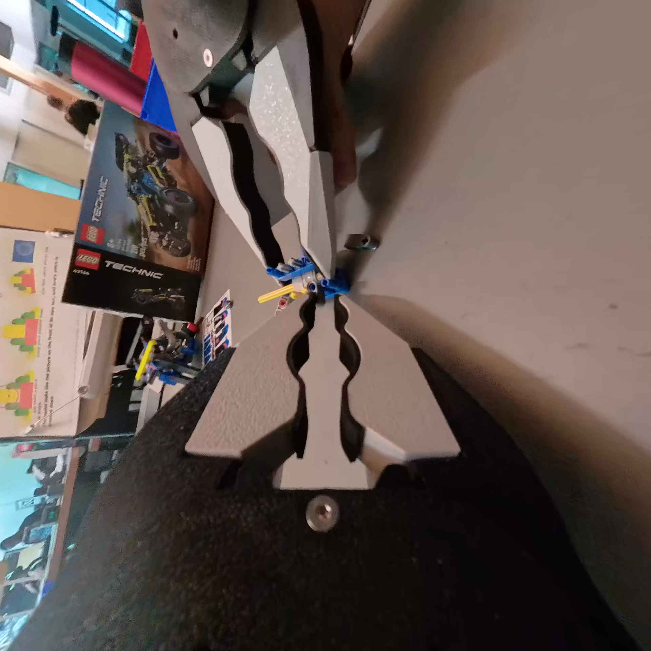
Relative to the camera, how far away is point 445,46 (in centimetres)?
14.5

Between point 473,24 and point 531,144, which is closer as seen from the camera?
point 531,144

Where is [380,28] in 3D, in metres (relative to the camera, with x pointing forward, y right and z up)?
(0.188, 0.038, 0.204)

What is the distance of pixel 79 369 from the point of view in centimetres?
38.2

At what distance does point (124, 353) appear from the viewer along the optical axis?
1.630ft

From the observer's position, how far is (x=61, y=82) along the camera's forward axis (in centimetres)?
455.4

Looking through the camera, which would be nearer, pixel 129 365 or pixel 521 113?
pixel 521 113

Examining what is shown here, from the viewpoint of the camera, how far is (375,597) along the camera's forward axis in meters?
0.041

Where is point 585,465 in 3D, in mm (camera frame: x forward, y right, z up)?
(82, 78, -42)

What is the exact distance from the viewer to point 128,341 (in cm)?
51.7

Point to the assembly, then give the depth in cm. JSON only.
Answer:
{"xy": [303, 278], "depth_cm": 17.0}

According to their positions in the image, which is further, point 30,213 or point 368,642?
point 30,213

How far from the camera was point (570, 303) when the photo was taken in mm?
91

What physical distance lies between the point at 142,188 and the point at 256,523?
43.1 centimetres

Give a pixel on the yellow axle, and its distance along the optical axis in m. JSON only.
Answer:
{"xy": [276, 294], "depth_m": 0.183}

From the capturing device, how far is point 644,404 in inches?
2.98

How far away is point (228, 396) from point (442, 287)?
10.2 centimetres

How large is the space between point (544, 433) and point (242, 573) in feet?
0.321

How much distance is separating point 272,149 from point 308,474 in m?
0.183
